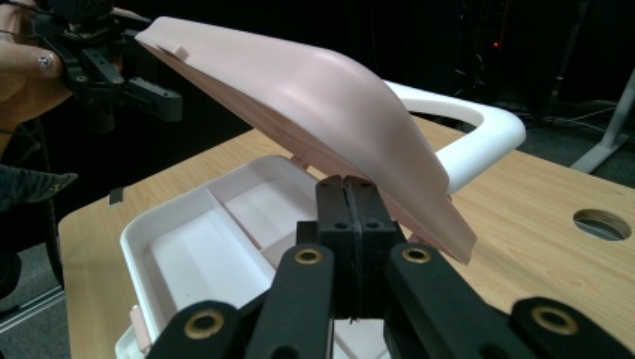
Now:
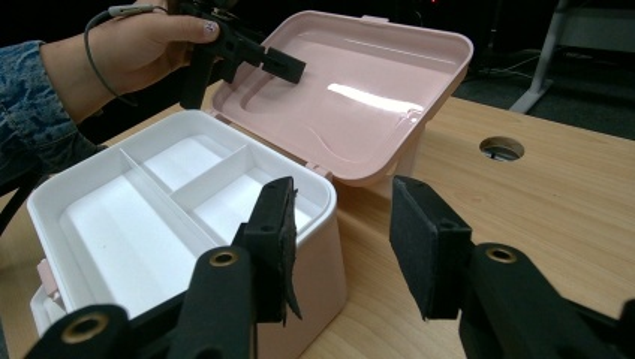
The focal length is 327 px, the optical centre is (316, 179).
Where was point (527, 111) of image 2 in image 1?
[598, 167]
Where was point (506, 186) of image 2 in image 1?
[612, 271]
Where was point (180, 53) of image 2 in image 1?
moved
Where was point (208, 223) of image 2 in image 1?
hidden
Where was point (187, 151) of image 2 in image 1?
[269, 196]
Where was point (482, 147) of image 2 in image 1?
[575, 218]
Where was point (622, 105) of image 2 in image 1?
out of view
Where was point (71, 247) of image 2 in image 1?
[155, 289]
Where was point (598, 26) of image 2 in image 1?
out of view
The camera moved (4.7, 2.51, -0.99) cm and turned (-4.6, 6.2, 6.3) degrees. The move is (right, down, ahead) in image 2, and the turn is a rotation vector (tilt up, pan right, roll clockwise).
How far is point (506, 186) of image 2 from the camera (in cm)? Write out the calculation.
In image 1: (612, 271)
Lens distortion: small
Without the rotation = (612, 271) rotated by (4.6, -6.2, -6.3) degrees = (556, 209)
Parallax in x = 556 - 506 = 50 px
Pixels from centre = 556 - 316 = 240 px
Depth = (focal length * move right - pixels from centre * move ahead) / parallax = (327 * 4.7 - 240 * (-0.99)) / 50 = (1536.9 - (-237.6)) / 50 = 1774.5 / 50 = 35.5 cm
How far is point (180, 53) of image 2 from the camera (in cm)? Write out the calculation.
In image 1: it moved, so can't triangulate
Depth by eye ~ 33.5 cm
